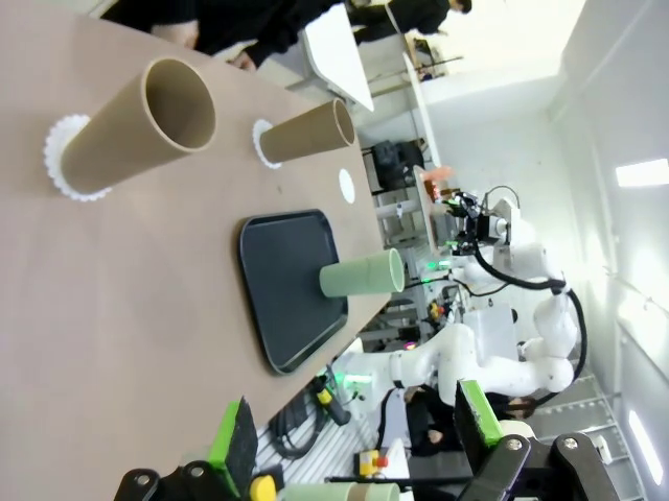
Operator: How far is pixel [317, 36] located from pixel [593, 184]? In mm, please. Answer in a sentence.
Robot: I get 3697 mm.
Operator: How far back from pixel [375, 239] is pixel [593, 184] along the optical axis? In mm, please. Tell me briefly.
Robot: Close to 2239 mm.
Operator: Where along the depth axis is pixel [269, 319], counting from the camera? In mm, please. Answer in a sentence.
Robot: Its depth is about 595 mm.
Operator: Range to pixel [393, 67]? In mm, please. Tell me briefly.
Robot: 4000 mm from the camera.
Operator: Estimate the distance between the camera and pixel [494, 110]. In mm, please. Tell me briefly.
Robot: Roughly 4050 mm from the viewpoint.
Operator: Pixel [318, 302] is how far from the camera? In mm, please. Tell me briefly.
Robot: Approximately 759 mm.
Operator: Could you check if pixel [317, 36] is closer to the camera than 2000 mm?
Robot: Yes
